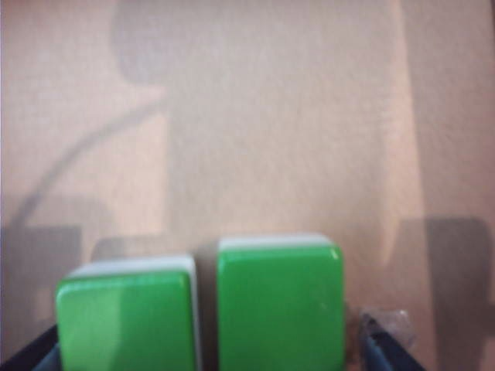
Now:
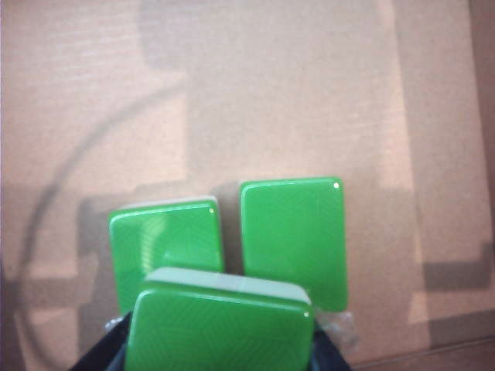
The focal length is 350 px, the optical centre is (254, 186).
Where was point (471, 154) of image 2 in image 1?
out of view
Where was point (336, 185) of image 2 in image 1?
moved
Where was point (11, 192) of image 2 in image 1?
out of view
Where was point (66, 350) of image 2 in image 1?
out of view
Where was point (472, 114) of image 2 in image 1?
out of view
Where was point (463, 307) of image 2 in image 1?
out of view
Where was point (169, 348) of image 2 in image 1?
out of view
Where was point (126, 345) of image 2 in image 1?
on the gripper
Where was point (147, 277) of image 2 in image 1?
out of view
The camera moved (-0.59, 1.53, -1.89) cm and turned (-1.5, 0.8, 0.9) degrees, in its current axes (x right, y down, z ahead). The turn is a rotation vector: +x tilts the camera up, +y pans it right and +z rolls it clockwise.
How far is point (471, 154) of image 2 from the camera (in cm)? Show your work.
In image 1: out of view, so can't triangulate
Depth: about 13.2 cm
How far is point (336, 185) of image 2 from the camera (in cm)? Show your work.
In image 1: it moved, so can't triangulate
Depth: about 10.7 cm
